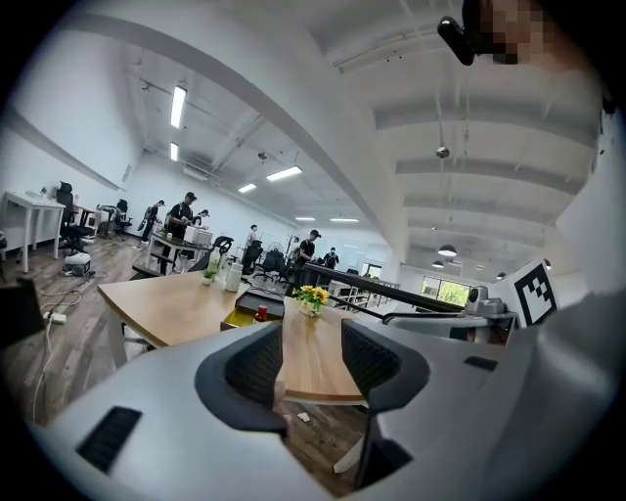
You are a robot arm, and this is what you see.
<question>From where this photo was taken, how far away is pixel (183,300), in m? Leave out the unit.</question>
<answer>0.47</answer>
<question>Estimate depth: pixel (424,193). Report lengths in m. Leave out the unit.</question>
<answer>3.51</answer>
<question>Estimate the distance between the camera and pixel (275,366). Report lengths in m. Leave out the unit.</question>
<answer>0.08</answer>
<question>Can you tell how far pixel (348,175) is from the camera, in m? Leave out the unit.</question>
<answer>1.73</answer>
<question>What's the distance to pixel (326,222) from the camera position, in m? Leave out the unit.</question>
<answer>6.06</answer>
<question>Compare the depth of pixel (213,152) and pixel (234,250); which is closer to the camera?</question>
<answer>pixel (213,152)</answer>
<question>Please determine how far apart pixel (213,152) and pixel (183,300) are. Report lengths in m. Leave out the unit.</question>
<answer>5.12</answer>
